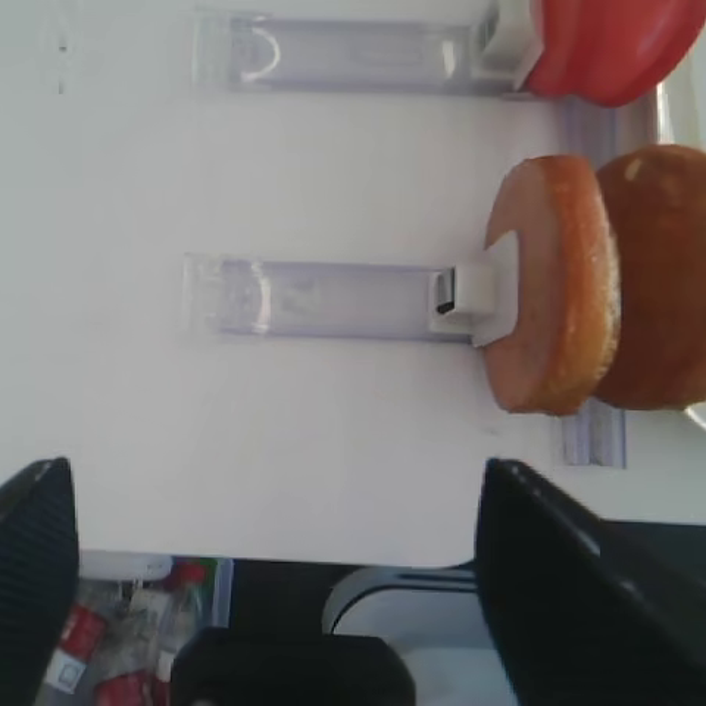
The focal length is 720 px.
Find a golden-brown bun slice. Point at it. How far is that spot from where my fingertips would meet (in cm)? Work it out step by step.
Where the fingertips would meet: pixel (278, 486), depth ≈ 12.1 cm
Golden-brown bun slice: pixel (546, 366), depth ≈ 23.0 cm
Ahead = object depth - fingertip depth = 23.0 - 12.1 = 10.9 cm
Right of the fingertips ≈ 8.6 cm
Down from the fingertips ≈ -1.3 cm
Total distance = √(ahead² + right² + down²) = √(10.9² + 8.6² + (-1.3)²) = 13.9 cm
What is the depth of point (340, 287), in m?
0.316
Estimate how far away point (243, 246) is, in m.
0.319
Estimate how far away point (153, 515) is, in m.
0.305
